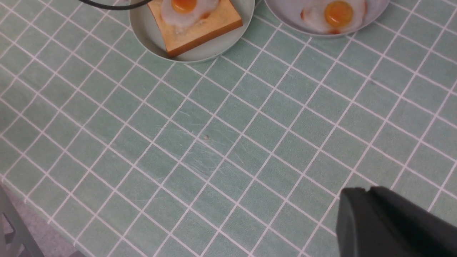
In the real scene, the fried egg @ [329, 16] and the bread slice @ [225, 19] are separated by 15 centimetres, point to point.
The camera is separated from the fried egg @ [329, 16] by 47 centimetres.
